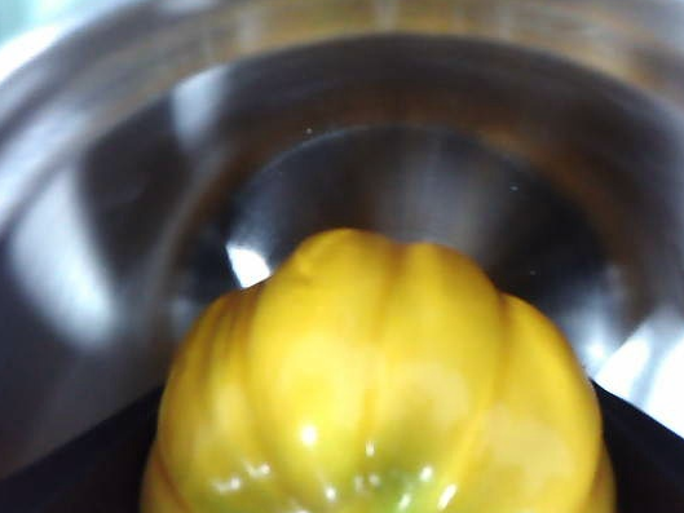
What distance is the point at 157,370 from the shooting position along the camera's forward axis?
144 mm

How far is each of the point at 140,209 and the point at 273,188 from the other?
0.030 m

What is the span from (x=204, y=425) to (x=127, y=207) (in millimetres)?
60

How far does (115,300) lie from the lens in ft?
0.441

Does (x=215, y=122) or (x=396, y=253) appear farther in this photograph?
(x=215, y=122)

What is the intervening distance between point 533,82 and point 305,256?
0.050 m

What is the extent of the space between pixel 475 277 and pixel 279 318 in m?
0.031

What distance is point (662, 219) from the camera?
0.374ft

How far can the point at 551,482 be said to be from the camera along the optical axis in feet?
0.238

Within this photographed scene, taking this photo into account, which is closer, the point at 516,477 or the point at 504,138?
the point at 516,477

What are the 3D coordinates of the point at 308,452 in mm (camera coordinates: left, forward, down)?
(4, 71, 24)

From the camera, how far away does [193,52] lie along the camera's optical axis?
9.7cm

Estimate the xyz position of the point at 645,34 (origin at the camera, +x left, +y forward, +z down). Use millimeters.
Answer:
(-45, 84, -33)

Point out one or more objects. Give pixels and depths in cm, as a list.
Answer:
- steamer [340, 100]: 11.6 cm
- pumpkin [384, 372]: 7.3 cm

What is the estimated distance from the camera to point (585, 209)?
122 mm

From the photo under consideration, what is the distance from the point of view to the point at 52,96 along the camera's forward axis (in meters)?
0.101

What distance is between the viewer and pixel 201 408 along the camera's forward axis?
3.21 inches

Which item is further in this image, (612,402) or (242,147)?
(242,147)
